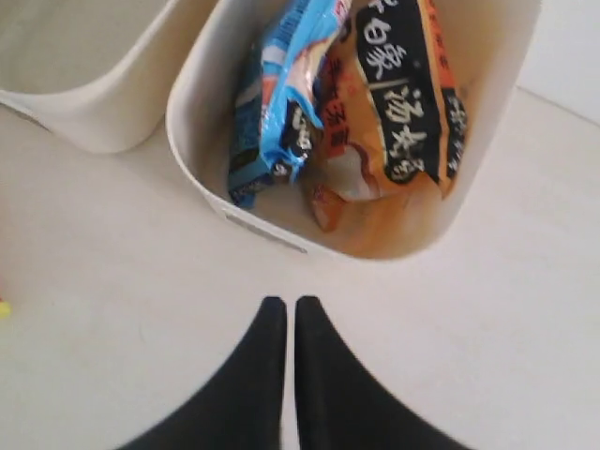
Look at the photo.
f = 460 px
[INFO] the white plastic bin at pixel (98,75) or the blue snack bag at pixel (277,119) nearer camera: the blue snack bag
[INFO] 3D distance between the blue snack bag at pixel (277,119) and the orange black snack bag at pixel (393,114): 9.9 cm
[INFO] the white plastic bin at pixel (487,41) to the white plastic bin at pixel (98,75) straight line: 30.8 cm
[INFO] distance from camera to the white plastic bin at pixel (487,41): 32.0 cm
